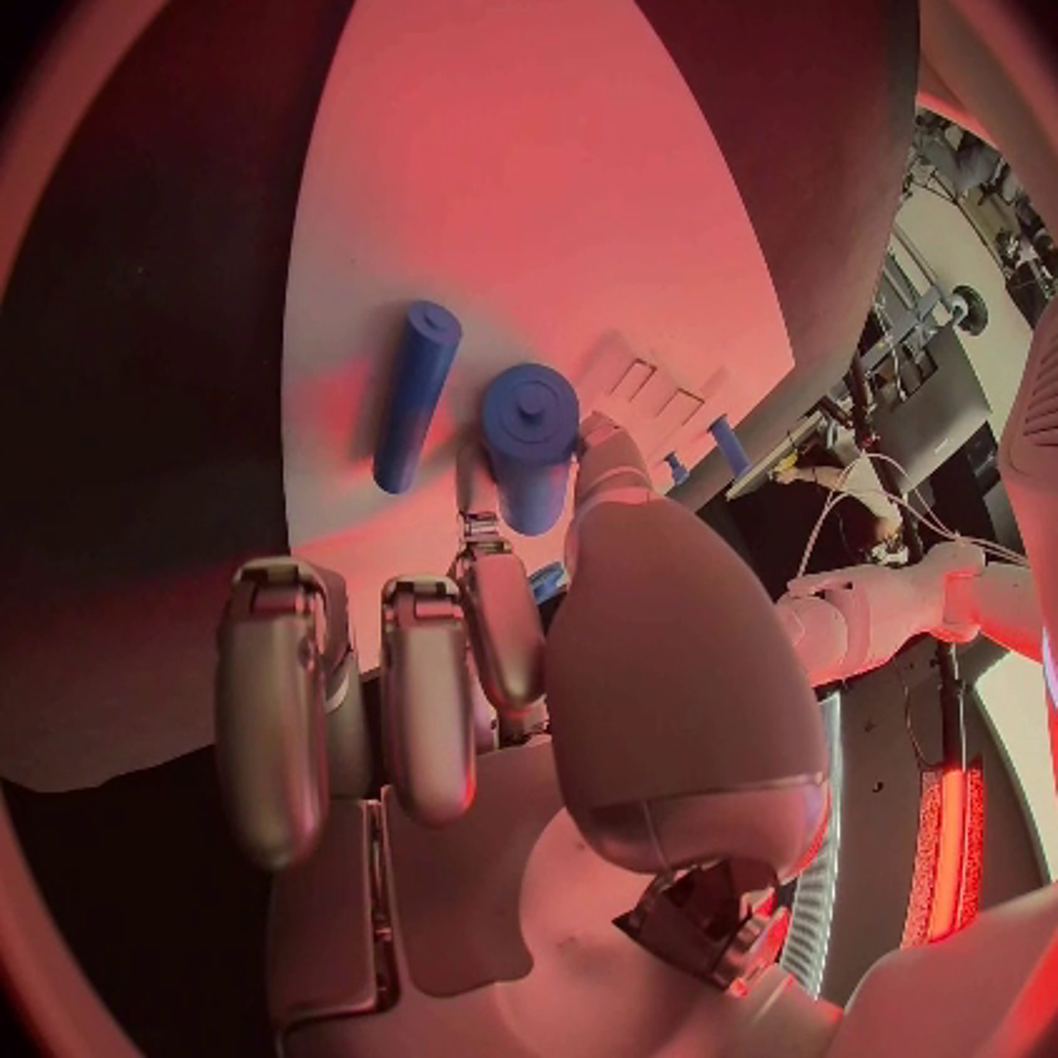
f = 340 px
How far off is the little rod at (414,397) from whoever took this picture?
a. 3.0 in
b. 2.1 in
a
